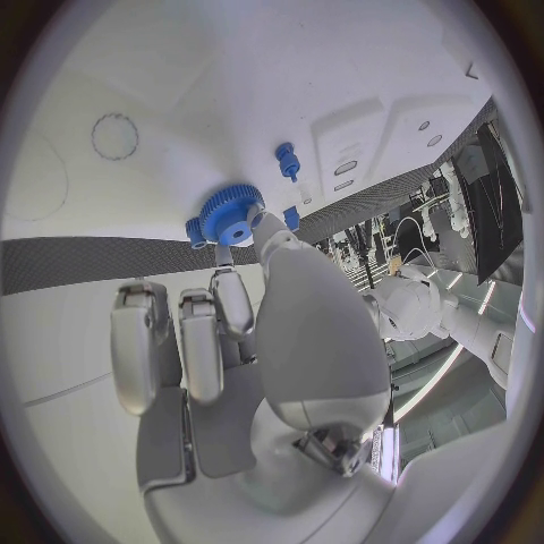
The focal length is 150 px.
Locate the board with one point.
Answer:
(136,69)

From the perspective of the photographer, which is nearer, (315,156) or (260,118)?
(260,118)

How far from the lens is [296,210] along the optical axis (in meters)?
0.198

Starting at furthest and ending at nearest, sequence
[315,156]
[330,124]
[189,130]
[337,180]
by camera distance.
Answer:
[337,180]
[315,156]
[330,124]
[189,130]

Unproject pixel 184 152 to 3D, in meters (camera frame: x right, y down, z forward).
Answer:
(-0.044, -0.051, 0.066)

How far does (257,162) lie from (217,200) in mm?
40

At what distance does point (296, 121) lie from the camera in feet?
0.238

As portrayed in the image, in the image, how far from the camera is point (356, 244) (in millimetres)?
666

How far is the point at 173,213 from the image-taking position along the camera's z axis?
11.4 centimetres

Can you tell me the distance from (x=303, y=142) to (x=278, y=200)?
76 mm

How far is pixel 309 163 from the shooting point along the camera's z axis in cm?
11.4

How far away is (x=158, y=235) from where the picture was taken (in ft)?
0.451

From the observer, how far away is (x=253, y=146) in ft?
0.271

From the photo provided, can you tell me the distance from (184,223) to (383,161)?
223mm

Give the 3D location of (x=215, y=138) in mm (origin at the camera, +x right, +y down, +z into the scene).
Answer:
(-27, -56, 67)

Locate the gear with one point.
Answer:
(232,214)

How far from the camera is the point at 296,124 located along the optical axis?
0.074 metres

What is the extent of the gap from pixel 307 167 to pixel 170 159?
10.5cm

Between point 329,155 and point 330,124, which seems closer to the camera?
point 330,124

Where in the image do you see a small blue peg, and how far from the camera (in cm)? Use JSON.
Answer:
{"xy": [288, 162], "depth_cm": 9.1}
